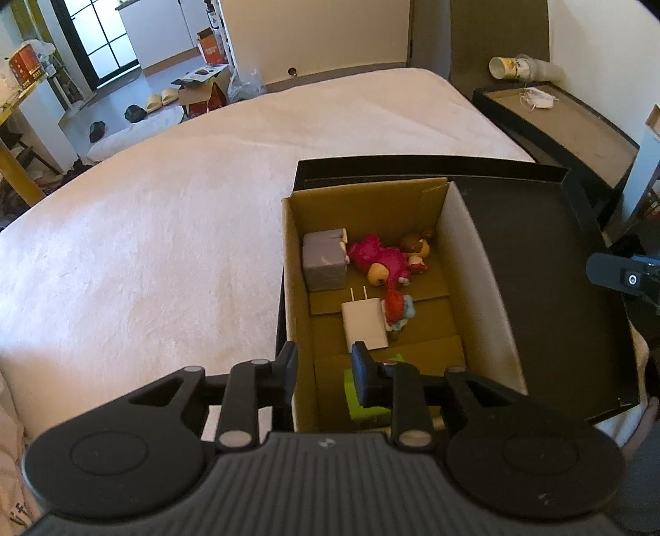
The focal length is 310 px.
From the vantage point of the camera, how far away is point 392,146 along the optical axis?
41.7 cm

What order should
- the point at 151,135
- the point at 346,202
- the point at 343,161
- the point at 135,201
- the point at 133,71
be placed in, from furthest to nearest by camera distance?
the point at 133,71, the point at 151,135, the point at 135,201, the point at 343,161, the point at 346,202

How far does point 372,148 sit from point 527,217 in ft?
0.786

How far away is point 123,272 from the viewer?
354mm

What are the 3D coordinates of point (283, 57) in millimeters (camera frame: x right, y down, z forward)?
(-200, -1043, 1183)

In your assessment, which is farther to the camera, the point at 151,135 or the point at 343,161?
the point at 151,135

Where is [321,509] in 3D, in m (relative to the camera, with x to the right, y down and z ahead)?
(-0.001, 0.038, 0.040)

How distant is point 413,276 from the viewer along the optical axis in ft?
0.975

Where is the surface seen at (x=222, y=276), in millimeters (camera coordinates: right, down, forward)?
(-116, 0, 334)

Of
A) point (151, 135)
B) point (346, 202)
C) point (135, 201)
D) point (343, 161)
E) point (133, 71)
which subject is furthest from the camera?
point (133, 71)

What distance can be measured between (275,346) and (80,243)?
40.4 centimetres

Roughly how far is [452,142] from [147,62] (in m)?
2.554

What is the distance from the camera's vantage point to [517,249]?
315 millimetres

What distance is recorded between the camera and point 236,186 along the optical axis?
0.405m

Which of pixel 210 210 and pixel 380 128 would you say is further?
pixel 380 128

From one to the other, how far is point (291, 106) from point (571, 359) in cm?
57.1

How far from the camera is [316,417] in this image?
228 mm

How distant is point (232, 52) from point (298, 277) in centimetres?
138.5

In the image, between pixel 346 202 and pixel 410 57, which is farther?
pixel 410 57

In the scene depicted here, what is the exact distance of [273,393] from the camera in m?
0.094

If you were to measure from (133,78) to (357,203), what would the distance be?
281.0 cm

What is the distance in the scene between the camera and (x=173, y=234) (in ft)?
1.233

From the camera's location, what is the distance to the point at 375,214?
0.900ft
